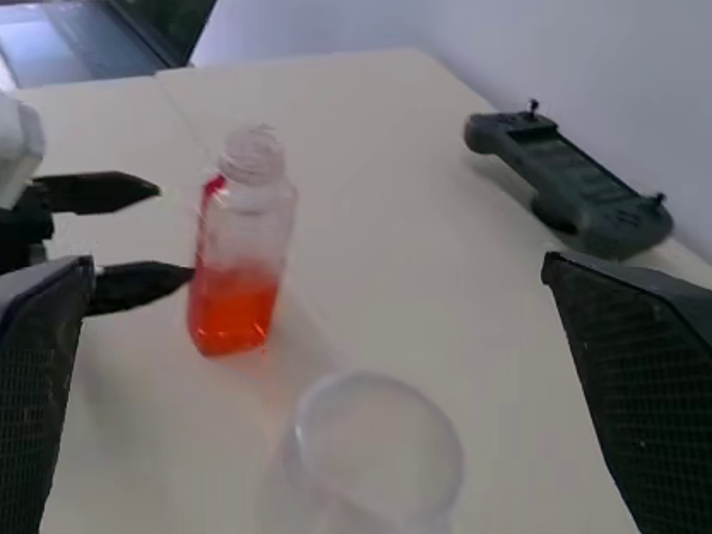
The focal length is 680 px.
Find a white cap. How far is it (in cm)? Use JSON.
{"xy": [252, 160], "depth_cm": 36.3}
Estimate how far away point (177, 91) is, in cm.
76.1
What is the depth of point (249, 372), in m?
0.451
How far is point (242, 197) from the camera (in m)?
0.374
